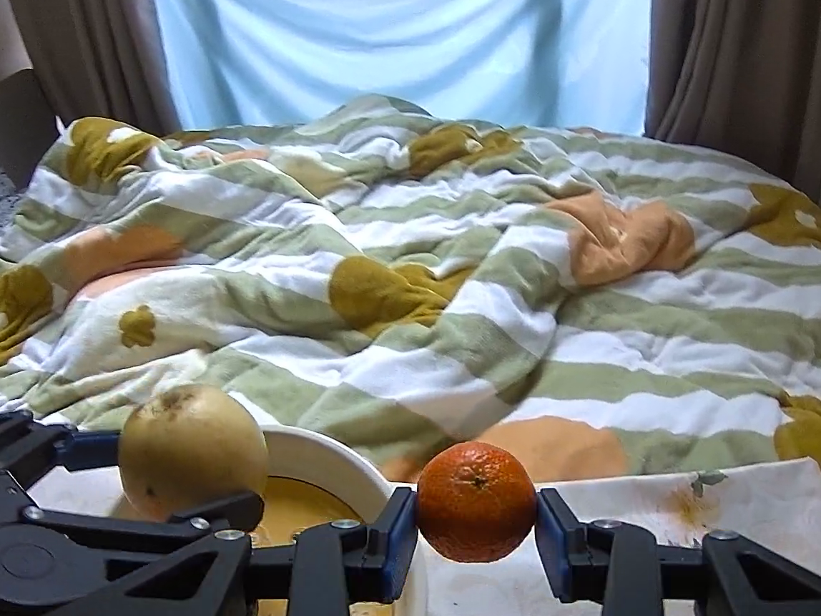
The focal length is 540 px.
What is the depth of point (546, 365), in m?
0.594
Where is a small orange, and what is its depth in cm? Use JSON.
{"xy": [478, 501], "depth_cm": 12.4}
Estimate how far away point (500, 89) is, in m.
1.167
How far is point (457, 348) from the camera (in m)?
0.509
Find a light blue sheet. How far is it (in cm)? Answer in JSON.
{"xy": [394, 21], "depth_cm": 106.3}
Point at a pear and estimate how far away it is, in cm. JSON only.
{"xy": [194, 461], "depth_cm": 18.4}
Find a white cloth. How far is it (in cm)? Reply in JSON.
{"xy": [751, 507], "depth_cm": 25.8}
